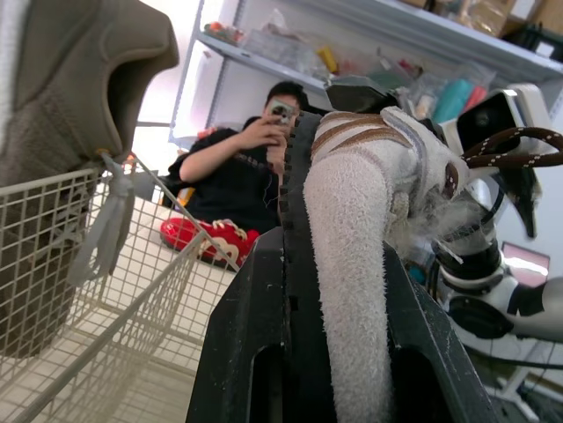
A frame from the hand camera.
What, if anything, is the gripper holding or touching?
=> The gripper is holding a light-coloured shoe with brown stripes.
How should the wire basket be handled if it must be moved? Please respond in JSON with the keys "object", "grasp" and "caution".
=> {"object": "wire basket", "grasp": "hold the top rim firmly and keep the basket level", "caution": "avoid catching the fingers in the open mesh or bending the thin wires"}
Is the surface at (34, 204) nearer to the camera than the surface at (361, 265), or the other way round? Reply in plain English.
=> The surface at (361, 265), it seems.
Checking: how far is the surface at (35, 100) from my camera right now, in m? Reply in plain English.
=> That's 0.186 metres.
Check which of the surface at (320, 322) and the surface at (27, 203) is farther from the camera. Reply in plain English.
=> Farther: the surface at (27, 203)
What's the depth of the shoe seen at (352, 229) in this frame, in m? Reply in plain English.
=> It's roughly 0.062 metres from the lens.
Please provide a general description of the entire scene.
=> The photograph shows an indoor workspace with a black gripper in the foreground and a cream-coloured wire basket on the left. Behind them, a person in dark clothing holds up a phone, and shelves above are filled with bags and assorted items. Part of a white robotic arm is visible on the right.
